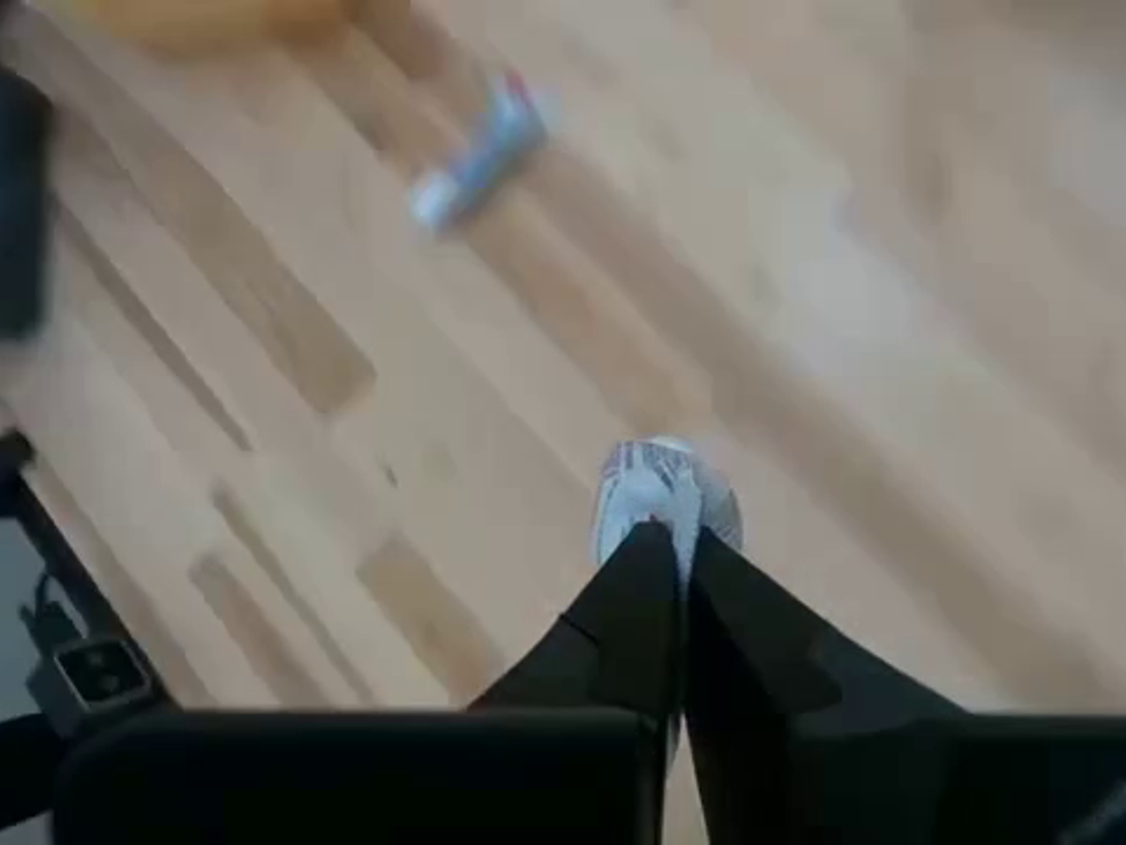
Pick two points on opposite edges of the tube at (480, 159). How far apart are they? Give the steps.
True span ~ 10.0 cm
Opposite edges: (431, 228), (530, 91)
Span in pixels = sqrt((530 - 431)**2 + (228 - 91)**2) = 169 px
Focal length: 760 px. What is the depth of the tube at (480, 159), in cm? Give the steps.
Distance = focal length * true span / span in pixels = 760 * 10.0 / 169 = 45.0 cm
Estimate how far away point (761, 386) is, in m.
0.40
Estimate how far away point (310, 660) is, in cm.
45.0
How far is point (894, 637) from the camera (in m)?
0.38
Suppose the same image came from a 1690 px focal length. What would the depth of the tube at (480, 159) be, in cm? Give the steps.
Distance = focal length * true span / span in pixels = 1690 * 10.0 / 169 = 100.0 cm
